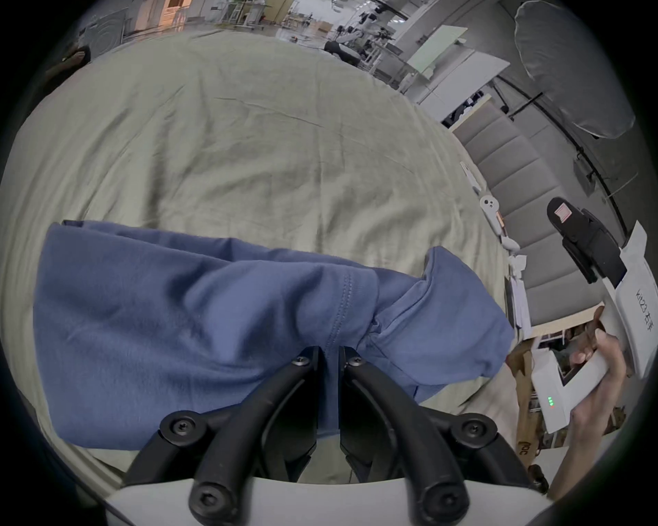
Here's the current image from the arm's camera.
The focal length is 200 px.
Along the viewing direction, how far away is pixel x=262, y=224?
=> roughly 0.138 metres
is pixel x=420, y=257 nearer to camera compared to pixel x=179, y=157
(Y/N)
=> N
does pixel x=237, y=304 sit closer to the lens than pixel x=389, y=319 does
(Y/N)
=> Y
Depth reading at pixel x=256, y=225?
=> roughly 0.136 metres
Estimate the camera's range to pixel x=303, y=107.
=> roughly 0.223 metres
